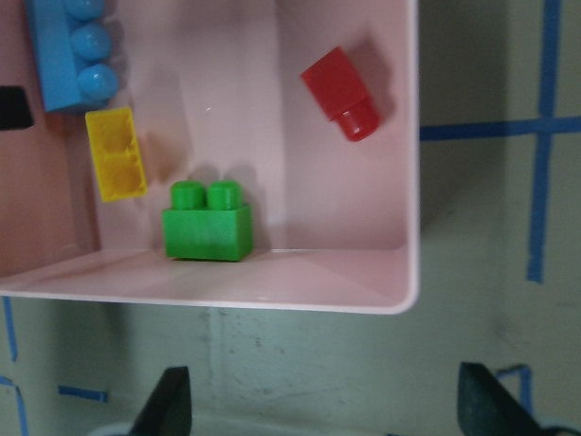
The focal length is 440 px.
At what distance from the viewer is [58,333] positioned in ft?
1.464

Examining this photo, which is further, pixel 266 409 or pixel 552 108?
pixel 266 409

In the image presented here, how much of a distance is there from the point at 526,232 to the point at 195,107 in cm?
26.5

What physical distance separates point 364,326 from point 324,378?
0.193 feet

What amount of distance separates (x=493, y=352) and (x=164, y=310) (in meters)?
0.275

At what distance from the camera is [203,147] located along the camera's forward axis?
360mm

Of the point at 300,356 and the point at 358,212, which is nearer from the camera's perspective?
the point at 358,212

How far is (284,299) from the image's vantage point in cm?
24.9

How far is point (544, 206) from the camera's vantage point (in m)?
0.292

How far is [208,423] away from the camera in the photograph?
40.6 cm

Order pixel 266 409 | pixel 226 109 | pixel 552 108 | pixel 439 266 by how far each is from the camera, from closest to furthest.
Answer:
pixel 552 108 → pixel 439 266 → pixel 226 109 → pixel 266 409

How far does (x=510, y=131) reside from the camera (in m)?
0.291

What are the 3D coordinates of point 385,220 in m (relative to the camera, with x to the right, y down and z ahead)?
(0.070, 0.002, 0.324)

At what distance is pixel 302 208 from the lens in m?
0.342

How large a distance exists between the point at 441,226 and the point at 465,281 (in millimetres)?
44

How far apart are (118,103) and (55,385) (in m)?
0.302

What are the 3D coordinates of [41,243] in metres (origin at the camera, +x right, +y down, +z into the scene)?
(-0.210, 0.021, 0.370)

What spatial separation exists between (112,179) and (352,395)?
26.0 cm

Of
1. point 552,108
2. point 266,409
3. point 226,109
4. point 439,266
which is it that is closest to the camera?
point 552,108

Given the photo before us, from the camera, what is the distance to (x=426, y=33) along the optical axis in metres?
0.295

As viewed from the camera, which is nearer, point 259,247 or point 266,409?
point 259,247

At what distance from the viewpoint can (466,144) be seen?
0.985 ft

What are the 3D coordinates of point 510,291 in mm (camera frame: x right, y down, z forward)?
(155, 52, 308)
